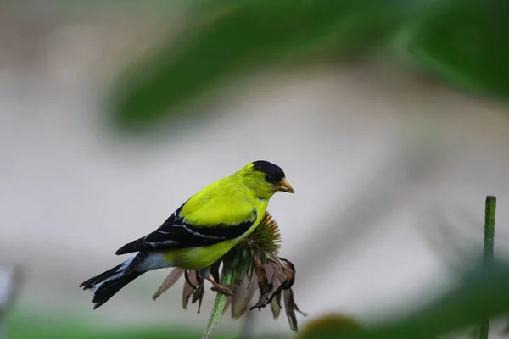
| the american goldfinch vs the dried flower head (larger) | The american goldfinch |
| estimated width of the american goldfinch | 51 millimeters |
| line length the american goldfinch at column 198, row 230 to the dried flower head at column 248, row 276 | 35 millimeters |
